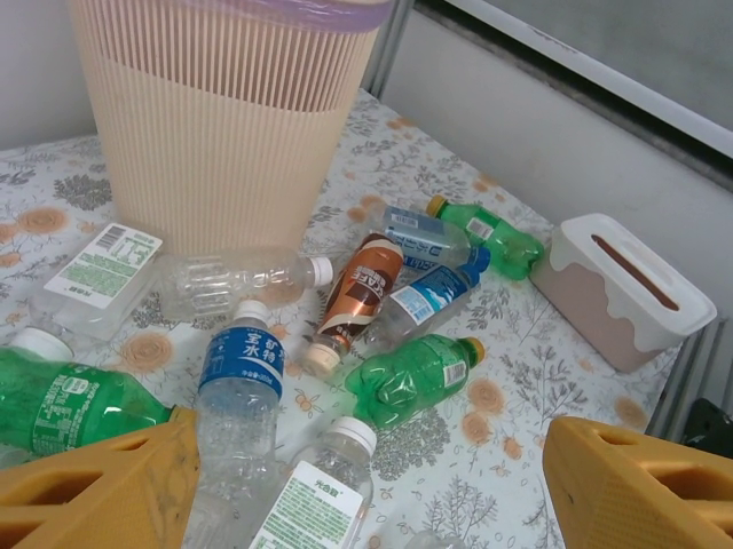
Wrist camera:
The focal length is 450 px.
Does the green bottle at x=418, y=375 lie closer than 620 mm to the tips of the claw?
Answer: Yes
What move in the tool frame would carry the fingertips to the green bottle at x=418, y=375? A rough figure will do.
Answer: 43 mm right, 166 mm down, 235 mm forward
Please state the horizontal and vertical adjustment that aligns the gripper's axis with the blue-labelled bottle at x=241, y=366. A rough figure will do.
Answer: 94 mm left, 135 mm down
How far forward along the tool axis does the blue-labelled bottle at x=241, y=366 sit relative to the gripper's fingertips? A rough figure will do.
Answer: 204 mm
